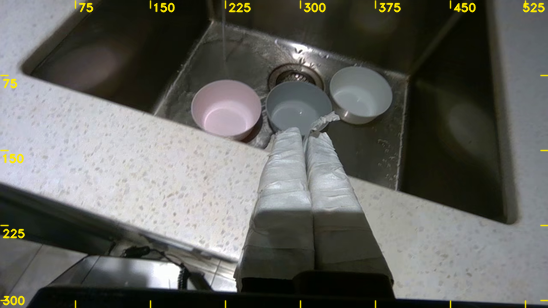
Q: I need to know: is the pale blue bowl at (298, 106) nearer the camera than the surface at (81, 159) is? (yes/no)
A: No.
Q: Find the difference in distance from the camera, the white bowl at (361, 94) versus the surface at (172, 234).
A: 34.2 centimeters.
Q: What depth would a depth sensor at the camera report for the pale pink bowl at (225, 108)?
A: 53.0 centimeters.
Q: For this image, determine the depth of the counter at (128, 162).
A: 24.0 centimeters.
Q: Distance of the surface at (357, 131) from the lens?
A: 53.6 centimeters.
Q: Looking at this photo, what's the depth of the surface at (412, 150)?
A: 49.1 centimeters.
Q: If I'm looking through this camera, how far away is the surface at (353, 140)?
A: 52.7 centimeters.
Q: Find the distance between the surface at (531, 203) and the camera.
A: 25.2 centimeters.
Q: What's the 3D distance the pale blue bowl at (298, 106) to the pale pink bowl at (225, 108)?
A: 14.0 centimeters.
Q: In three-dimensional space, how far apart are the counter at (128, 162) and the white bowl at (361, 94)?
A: 45.8 centimeters.
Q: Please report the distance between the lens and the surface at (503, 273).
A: 21.9 centimeters.
